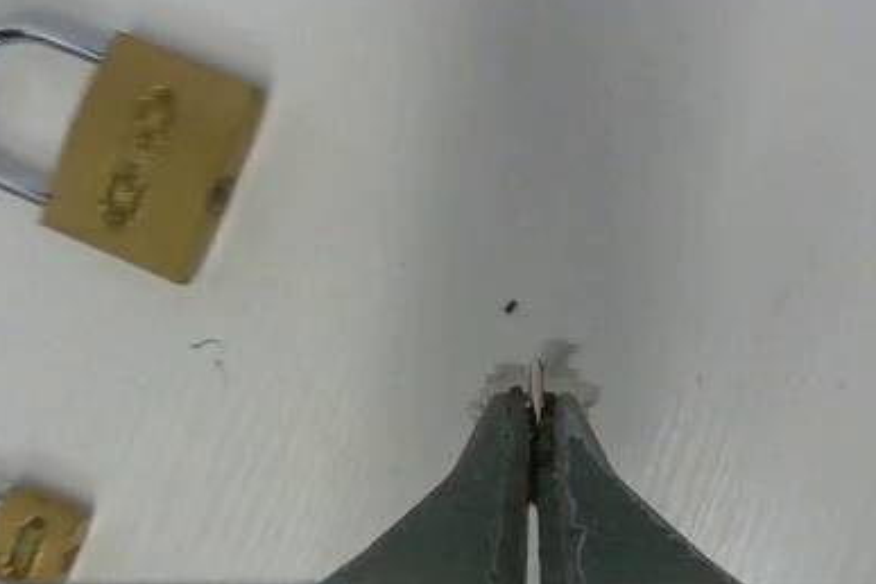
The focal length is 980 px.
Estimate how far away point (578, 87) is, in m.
0.316
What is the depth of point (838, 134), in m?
0.313
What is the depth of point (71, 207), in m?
0.311
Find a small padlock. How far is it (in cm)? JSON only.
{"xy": [132, 195], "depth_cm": 30.8}
